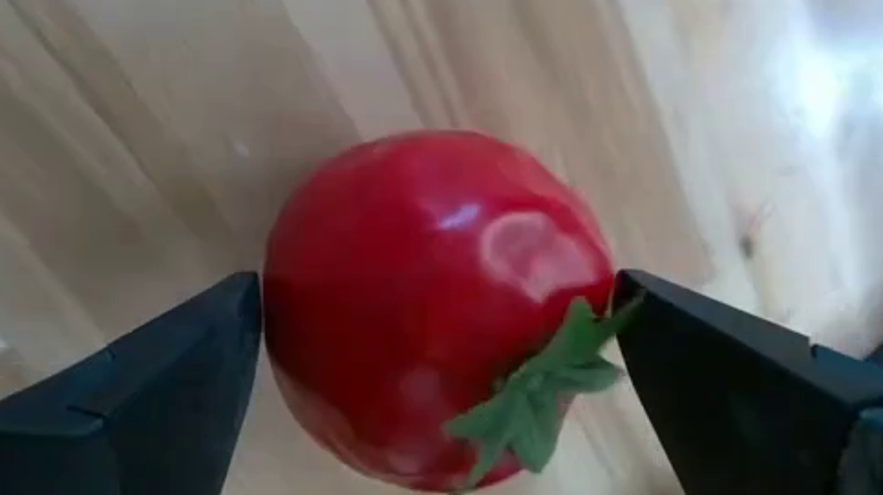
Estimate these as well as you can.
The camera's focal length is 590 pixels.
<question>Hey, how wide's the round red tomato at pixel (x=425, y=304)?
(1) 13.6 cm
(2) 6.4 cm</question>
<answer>2</answer>
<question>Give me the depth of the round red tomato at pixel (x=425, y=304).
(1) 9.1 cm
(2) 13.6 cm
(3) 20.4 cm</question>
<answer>1</answer>
